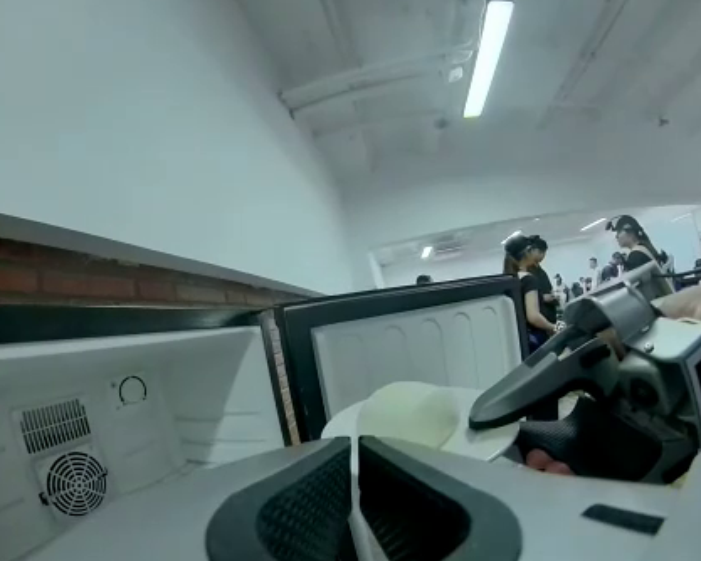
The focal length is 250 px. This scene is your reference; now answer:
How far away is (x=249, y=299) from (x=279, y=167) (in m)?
0.78

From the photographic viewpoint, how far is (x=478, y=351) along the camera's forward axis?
0.37 metres

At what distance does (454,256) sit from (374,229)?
159.4 cm

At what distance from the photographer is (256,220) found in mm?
976

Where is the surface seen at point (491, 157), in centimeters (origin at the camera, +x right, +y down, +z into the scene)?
(174.0, -159.9, 285.2)

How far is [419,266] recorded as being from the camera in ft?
13.03

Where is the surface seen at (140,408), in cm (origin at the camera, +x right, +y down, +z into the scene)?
(-31.1, 17.6, 27.9)

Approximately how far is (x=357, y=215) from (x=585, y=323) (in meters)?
3.12

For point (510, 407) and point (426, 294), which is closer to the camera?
point (510, 407)

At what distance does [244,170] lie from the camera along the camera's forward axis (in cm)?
94.8

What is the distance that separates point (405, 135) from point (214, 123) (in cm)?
250.4

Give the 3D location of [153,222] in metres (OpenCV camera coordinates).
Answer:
(-0.433, -0.141, 0.487)

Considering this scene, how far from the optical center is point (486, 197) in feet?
9.46

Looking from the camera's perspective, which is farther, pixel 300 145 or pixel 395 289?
pixel 300 145

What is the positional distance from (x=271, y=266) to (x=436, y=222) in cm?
248.5

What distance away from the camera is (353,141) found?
100.27 inches

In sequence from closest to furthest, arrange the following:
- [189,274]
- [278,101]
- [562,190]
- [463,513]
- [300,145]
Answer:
[463,513]
[189,274]
[278,101]
[300,145]
[562,190]

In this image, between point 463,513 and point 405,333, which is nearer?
point 463,513

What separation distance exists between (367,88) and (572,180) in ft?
9.74

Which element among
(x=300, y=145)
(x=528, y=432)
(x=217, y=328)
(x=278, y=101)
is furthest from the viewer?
(x=300, y=145)

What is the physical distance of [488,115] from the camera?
2.56 metres

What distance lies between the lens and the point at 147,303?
1.784 feet

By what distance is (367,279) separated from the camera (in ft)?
10.27
